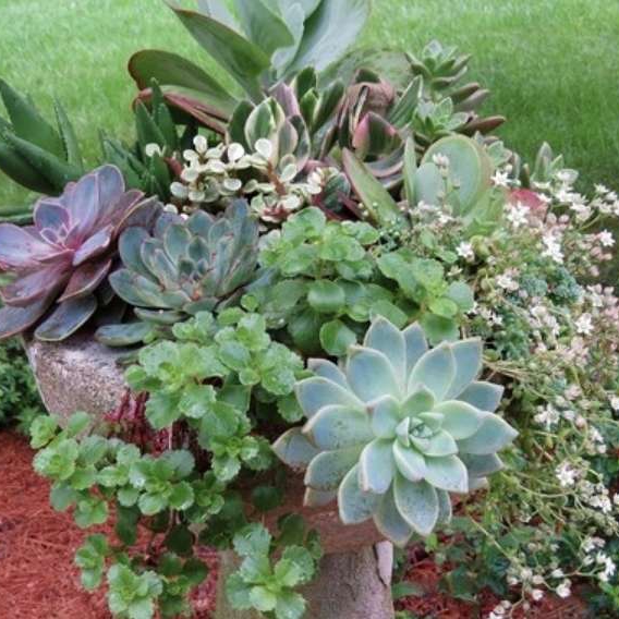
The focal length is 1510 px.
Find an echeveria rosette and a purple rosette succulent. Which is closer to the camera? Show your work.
Echeveria rosette: pixel (396, 429), depth ≈ 92.7 cm
Purple rosette succulent: pixel (62, 255), depth ≈ 109.5 cm
Comparison: 92.7 < 109.5
Closer: echeveria rosette
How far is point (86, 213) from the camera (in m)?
1.116
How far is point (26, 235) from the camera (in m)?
1.120
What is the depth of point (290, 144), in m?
1.166
